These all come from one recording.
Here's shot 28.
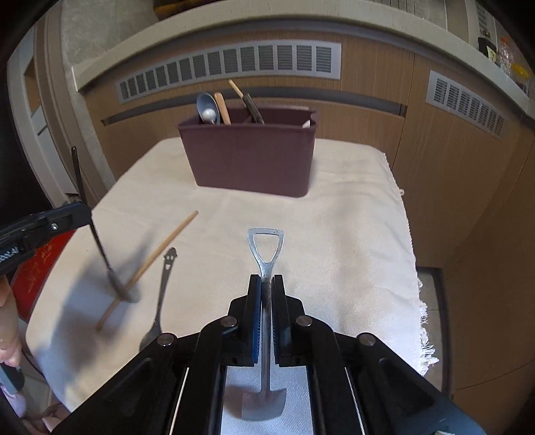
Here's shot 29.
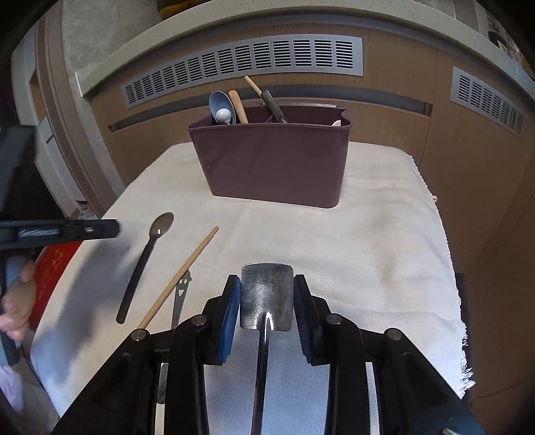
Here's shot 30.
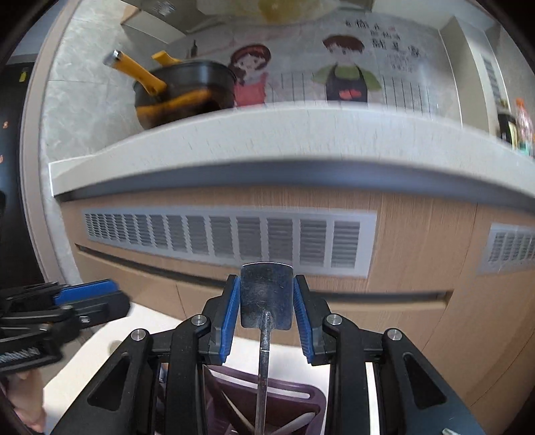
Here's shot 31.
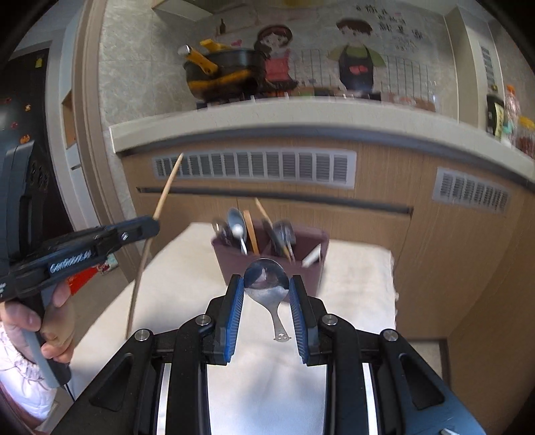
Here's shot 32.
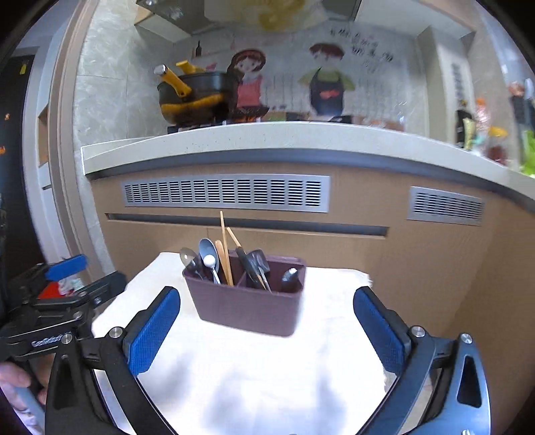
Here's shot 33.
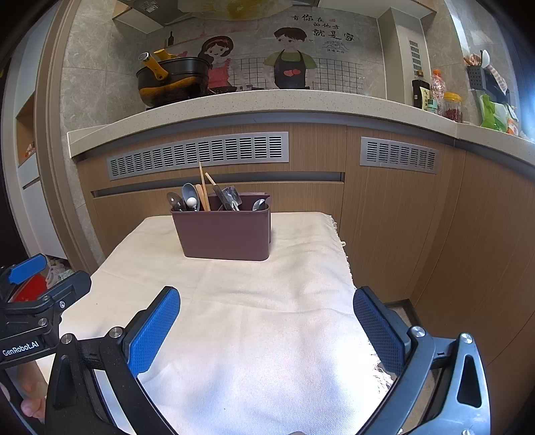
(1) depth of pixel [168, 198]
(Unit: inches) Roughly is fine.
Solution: around 15 inches
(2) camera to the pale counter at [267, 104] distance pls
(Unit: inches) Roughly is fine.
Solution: around 16 inches
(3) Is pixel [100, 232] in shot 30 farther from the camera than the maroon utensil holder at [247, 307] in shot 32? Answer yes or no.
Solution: yes
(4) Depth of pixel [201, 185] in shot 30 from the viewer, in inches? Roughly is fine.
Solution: around 10 inches
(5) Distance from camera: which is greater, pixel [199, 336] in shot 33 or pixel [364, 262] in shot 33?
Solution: pixel [364, 262] in shot 33
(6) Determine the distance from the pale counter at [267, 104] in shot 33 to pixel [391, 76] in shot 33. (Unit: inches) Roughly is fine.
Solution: around 34 inches
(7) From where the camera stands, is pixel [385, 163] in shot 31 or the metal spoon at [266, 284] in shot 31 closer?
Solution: the metal spoon at [266, 284] in shot 31
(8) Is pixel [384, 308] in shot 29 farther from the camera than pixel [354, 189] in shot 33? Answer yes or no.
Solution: no
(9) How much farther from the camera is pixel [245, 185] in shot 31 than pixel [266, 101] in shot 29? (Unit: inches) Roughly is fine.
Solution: 11 inches
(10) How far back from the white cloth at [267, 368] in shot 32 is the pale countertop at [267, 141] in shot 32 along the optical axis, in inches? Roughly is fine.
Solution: around 5 inches
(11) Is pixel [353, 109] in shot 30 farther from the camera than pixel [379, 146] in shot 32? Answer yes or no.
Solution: no
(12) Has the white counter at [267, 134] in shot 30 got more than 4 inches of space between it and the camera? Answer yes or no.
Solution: yes
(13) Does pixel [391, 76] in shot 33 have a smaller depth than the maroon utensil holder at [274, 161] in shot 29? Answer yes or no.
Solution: no
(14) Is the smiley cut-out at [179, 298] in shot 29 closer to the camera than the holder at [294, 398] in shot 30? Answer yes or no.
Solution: no
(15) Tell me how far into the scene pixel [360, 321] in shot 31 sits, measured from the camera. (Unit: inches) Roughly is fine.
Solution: around 11 inches
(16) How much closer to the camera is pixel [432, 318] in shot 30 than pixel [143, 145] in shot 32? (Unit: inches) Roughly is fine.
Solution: 8 inches
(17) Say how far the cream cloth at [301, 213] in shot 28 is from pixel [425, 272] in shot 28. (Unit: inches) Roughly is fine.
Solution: around 33 inches
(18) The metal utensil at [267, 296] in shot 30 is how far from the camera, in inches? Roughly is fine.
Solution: around 4 inches
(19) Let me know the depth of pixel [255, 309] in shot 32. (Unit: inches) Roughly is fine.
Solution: around 11 inches
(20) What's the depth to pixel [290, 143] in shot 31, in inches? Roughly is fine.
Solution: around 16 inches
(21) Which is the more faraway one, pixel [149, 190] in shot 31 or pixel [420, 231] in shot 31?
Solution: pixel [149, 190] in shot 31
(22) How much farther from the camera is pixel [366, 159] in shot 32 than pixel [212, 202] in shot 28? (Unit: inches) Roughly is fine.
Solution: 3 inches
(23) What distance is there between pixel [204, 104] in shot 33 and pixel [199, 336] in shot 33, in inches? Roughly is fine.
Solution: around 19 inches
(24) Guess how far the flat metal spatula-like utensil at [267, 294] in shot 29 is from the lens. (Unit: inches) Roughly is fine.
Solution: around 4 inches
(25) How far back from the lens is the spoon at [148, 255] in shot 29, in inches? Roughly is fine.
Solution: around 9 inches
